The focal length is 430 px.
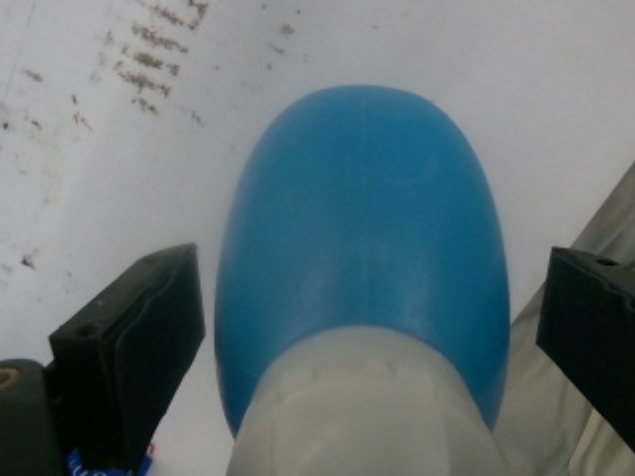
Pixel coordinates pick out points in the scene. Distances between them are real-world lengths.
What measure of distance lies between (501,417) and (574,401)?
65 mm

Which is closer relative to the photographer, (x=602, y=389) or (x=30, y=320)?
(x=602, y=389)

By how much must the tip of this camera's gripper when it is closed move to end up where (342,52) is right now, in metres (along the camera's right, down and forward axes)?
(0.000, -0.099, 0.098)

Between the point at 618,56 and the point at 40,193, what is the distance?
0.307 m

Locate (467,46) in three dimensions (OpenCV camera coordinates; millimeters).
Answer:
(73, -93, 207)

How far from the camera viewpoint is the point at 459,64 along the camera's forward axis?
209mm

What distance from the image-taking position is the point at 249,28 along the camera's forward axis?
8.32 inches

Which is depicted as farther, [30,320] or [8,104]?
[30,320]

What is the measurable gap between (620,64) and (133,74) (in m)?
0.241

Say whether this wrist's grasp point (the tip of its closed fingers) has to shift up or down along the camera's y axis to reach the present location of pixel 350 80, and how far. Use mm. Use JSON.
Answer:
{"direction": "up", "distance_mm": 86}

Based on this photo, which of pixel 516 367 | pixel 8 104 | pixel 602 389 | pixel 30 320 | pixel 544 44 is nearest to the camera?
pixel 602 389

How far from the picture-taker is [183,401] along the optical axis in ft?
0.876

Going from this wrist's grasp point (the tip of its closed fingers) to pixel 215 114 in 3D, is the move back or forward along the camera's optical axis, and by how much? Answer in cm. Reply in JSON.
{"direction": "forward", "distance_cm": 11.0}

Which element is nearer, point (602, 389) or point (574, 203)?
point (602, 389)

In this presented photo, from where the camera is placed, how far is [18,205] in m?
0.243

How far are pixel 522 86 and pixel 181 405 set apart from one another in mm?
264

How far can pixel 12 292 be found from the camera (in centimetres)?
25.7

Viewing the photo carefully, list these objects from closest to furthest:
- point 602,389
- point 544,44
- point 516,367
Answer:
point 602,389 < point 544,44 < point 516,367

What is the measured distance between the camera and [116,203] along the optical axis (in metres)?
0.239

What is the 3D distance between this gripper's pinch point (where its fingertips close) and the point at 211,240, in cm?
14.6

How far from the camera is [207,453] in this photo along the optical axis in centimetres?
27.6

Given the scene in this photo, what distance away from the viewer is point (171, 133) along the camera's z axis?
0.227 metres

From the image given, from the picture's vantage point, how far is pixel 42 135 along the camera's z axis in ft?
0.761

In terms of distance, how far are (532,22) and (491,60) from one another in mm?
25

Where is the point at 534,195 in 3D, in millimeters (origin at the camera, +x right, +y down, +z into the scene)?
(114, -22, 222)

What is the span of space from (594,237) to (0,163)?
0.437 meters

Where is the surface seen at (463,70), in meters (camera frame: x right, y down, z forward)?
(0.072, -0.082, 0.210)
